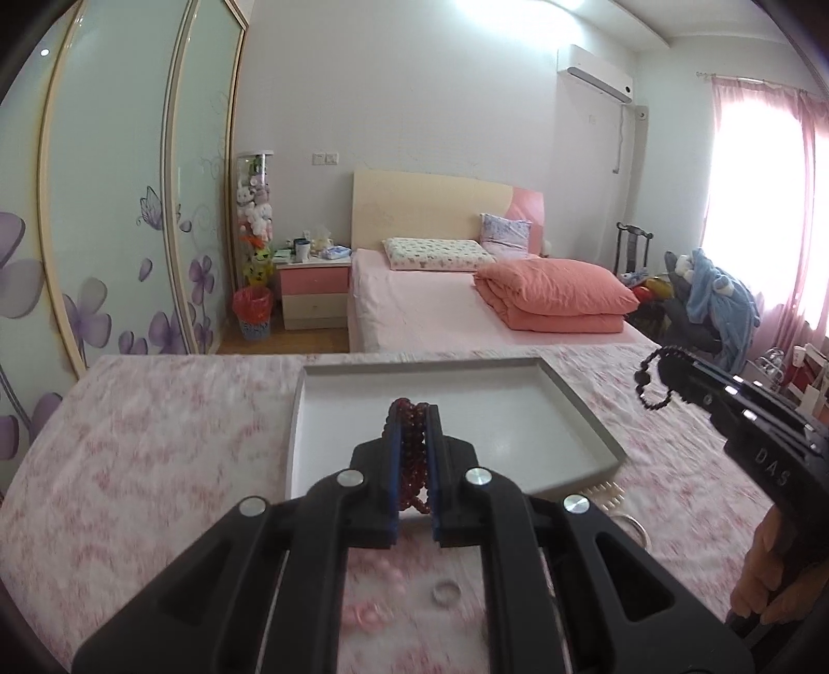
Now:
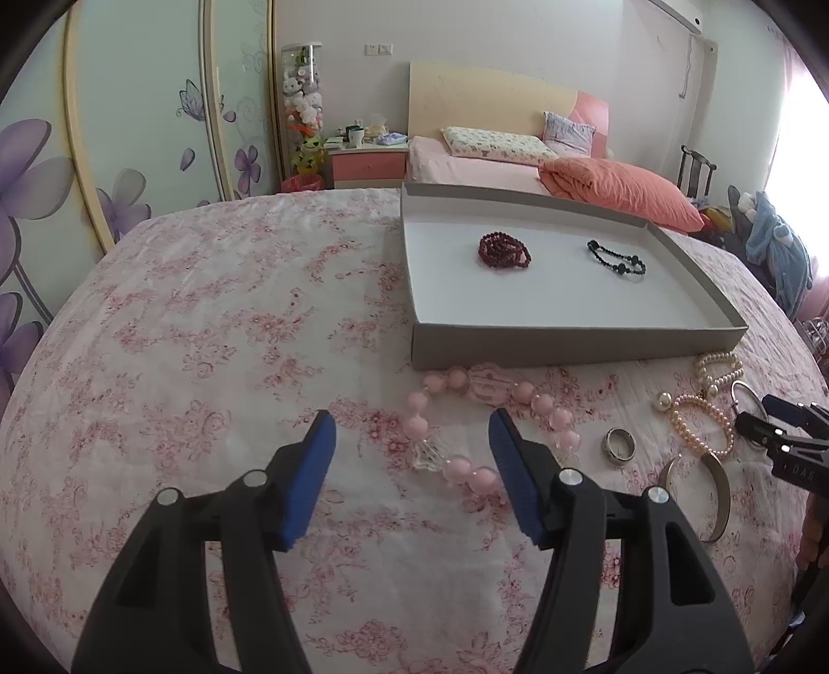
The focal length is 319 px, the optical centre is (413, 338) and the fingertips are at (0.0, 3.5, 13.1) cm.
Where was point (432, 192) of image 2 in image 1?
[330, 371]
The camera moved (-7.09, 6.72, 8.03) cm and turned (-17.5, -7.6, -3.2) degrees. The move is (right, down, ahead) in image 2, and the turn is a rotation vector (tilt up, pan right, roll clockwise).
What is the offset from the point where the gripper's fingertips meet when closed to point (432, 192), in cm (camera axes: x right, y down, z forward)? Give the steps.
In image 1: (330, 371)
Lens distortion: too large to triangulate
Estimated depth ~ 29.9 cm
Right of the camera ~ 1.9 cm
Down from the camera ~ -14.8 cm
From the fingertips = (right, down, depth) - fingertips = (1.9, -14.8, 29.9) - (0.0, 3.5, 13.1) = (1.9, -18.3, 16.8) cm
Would the fingertips close on that exact spot? no
